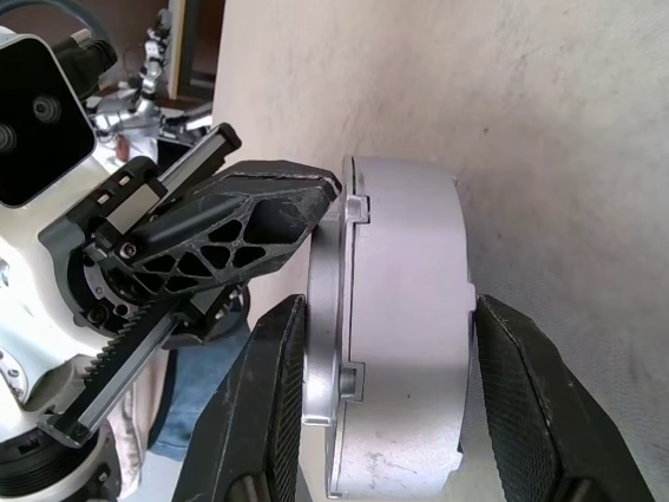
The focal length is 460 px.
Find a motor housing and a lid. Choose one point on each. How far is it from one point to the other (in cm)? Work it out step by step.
Motor housing: pixel (407, 326), depth ≈ 8.6 cm
Lid: pixel (322, 347), depth ≈ 9.7 cm
Offset in the image plane ≈ 1.7 cm
Depth offset = 9.7 - 8.6 = 1.1 cm
Distance = sqrt(offset in the image plane^2 + depth offset^2) = sqrt(1.7^2 + 1.1^2) = 2.0 cm
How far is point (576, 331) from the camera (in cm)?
10.4
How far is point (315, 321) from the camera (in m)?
0.10
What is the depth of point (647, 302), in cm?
9.0
